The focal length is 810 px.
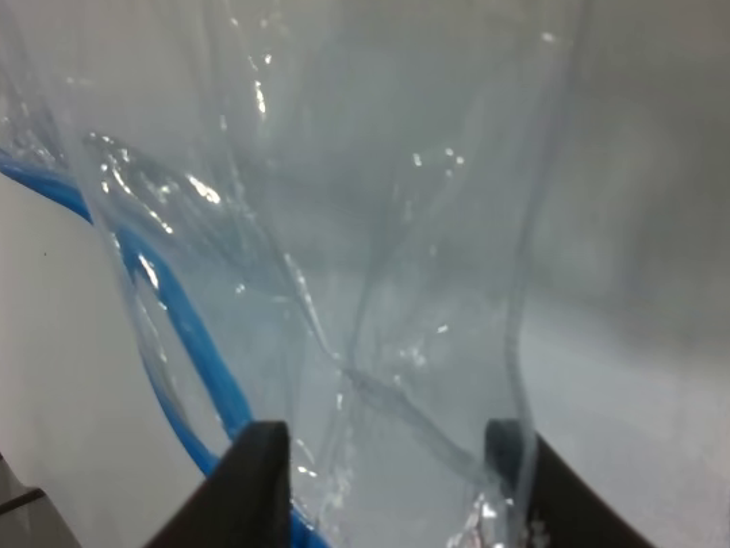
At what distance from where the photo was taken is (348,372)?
198 mm

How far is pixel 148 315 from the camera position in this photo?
286mm

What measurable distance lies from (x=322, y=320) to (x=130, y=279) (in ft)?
0.377

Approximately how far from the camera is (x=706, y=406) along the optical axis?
12.7 centimetres

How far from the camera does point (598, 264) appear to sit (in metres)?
0.138

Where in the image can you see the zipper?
(189,349)

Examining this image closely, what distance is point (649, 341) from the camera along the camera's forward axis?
0.436ft

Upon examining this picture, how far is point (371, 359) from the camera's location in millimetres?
190

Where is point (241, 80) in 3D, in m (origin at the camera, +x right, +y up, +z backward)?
(-0.032, 0.050, -0.209)

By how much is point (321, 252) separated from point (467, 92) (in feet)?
0.200

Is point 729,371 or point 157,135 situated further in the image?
point 157,135

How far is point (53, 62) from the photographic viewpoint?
313mm

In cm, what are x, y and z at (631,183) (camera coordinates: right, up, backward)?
(4.2, 1.4, -13.0)

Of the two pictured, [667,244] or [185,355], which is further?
[185,355]

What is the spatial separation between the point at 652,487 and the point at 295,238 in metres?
0.115

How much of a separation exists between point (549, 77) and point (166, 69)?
5.50 inches

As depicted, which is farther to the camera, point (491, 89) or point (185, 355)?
point (185, 355)

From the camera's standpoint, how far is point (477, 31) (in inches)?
5.83
